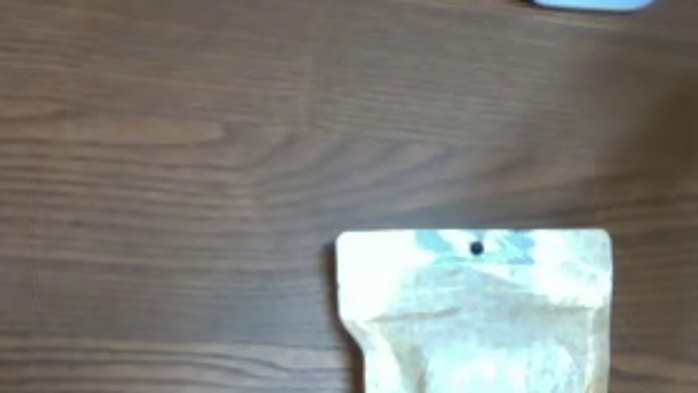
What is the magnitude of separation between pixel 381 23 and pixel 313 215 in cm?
12.7

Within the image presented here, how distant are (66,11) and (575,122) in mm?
301

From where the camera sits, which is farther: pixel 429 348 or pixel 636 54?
pixel 636 54

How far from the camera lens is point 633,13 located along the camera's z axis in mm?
540

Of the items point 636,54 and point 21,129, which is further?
point 636,54

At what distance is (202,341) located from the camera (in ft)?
1.434

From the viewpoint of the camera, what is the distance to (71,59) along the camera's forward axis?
0.469 metres

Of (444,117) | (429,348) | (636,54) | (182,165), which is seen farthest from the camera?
(636,54)

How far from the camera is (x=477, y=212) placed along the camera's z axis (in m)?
0.483

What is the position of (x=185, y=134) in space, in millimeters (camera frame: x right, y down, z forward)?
(-88, -33, 467)

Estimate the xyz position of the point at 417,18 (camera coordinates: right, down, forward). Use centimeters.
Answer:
(4.3, -10.7, 51.1)

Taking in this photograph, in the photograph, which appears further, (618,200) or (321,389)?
(618,200)

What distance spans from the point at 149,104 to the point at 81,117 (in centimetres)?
3.6

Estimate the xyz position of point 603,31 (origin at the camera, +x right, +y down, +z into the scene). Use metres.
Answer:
(0.167, -0.107, 0.532)

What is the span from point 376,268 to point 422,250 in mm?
27

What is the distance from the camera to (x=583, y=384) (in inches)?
17.01

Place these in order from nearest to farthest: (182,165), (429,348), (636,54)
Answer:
(429,348)
(182,165)
(636,54)

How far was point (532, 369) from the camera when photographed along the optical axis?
0.429m

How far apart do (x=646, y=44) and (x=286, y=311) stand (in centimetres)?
29.5

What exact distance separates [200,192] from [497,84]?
19.1cm

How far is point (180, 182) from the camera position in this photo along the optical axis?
459mm

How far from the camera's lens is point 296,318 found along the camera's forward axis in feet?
1.470

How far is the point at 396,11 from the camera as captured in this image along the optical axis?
510 millimetres
